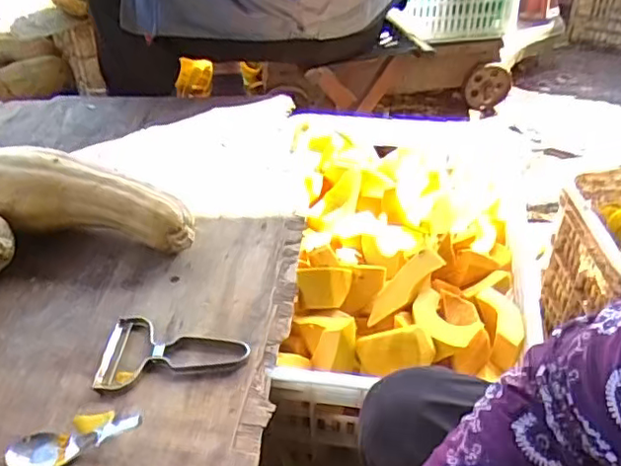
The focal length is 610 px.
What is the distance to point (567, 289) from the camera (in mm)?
916

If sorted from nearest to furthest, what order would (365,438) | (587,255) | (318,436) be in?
(365,438)
(318,436)
(587,255)

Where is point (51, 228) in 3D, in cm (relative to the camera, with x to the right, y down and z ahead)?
(-32.6, -0.6, 76.7)

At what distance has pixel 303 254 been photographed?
821mm

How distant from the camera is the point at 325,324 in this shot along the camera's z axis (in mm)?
672

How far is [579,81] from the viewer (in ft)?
5.48

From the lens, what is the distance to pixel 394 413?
1.532ft

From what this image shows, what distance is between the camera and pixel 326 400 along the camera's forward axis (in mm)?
624

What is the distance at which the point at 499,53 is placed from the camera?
57.13 inches

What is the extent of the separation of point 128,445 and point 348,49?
88.2 cm

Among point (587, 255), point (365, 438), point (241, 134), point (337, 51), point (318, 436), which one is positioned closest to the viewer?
point (365, 438)

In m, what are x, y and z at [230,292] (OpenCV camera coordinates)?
(-0.092, 0.069, 0.705)

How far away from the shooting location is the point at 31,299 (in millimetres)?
712

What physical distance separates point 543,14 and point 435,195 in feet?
3.20

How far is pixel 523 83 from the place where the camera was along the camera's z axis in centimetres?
156.9

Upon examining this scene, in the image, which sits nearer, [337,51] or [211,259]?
[211,259]

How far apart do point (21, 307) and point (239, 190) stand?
0.37 m

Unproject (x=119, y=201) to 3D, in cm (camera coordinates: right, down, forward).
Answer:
(-23.0, -3.8, 73.6)

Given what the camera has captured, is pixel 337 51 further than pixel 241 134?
Yes

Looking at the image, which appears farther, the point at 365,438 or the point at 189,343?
the point at 189,343

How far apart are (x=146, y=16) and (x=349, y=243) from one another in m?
0.61

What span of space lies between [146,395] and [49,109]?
70.9 centimetres

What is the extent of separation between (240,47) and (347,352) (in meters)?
0.70
